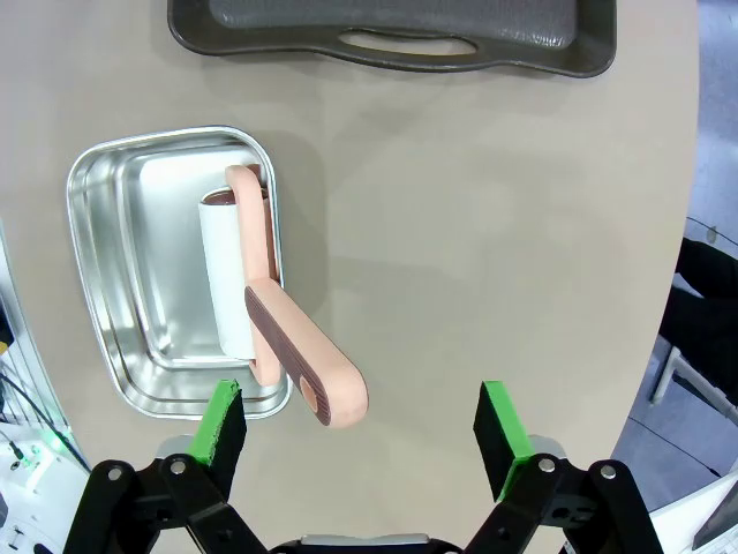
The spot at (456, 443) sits 37 centimetres from the camera.
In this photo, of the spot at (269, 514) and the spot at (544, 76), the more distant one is the spot at (269, 514).
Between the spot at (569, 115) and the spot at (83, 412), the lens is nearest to the spot at (569, 115).
